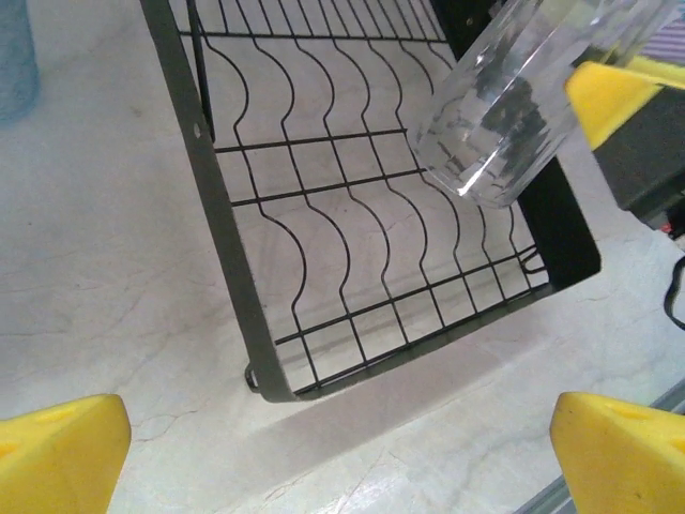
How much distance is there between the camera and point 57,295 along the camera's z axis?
228 mm

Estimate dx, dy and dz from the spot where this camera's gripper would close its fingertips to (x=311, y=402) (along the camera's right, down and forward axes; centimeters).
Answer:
(-1.7, 5.8, 18.0)

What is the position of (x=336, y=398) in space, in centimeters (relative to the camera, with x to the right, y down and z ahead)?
(0.0, 9.4, 28.0)

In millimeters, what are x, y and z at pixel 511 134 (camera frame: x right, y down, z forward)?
(101, -72, 242)

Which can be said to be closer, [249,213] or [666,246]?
[249,213]

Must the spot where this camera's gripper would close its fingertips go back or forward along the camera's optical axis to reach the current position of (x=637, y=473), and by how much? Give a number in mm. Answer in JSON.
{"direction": "back", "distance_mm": 24}

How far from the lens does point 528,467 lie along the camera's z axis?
33.1 cm

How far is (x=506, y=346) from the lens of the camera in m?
0.358

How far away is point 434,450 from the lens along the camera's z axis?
300 millimetres

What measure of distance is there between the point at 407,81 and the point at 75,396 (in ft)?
1.196

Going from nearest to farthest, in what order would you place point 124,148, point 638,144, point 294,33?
point 638,144 < point 124,148 < point 294,33

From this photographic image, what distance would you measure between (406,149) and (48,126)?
0.266 m

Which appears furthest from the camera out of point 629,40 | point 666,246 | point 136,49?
point 666,246

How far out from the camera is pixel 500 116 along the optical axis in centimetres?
24.0

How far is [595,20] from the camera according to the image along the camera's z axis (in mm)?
211

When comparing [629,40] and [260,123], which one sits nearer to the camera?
[629,40]

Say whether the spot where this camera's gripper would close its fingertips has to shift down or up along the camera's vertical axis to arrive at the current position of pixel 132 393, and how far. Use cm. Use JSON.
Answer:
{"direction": "down", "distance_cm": 3.9}

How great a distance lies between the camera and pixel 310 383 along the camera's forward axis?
276mm

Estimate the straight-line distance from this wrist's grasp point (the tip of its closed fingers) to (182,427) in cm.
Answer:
17.9

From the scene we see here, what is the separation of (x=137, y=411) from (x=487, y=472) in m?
0.251

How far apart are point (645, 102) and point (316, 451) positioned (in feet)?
0.831

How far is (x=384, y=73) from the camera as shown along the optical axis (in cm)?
39.0

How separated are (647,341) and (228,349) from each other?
443mm

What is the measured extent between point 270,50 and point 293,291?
0.648 ft

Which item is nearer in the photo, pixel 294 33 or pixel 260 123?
pixel 260 123

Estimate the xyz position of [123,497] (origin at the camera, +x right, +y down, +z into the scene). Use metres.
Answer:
(-0.110, 0.124, 0.215)

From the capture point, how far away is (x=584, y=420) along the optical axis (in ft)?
0.270
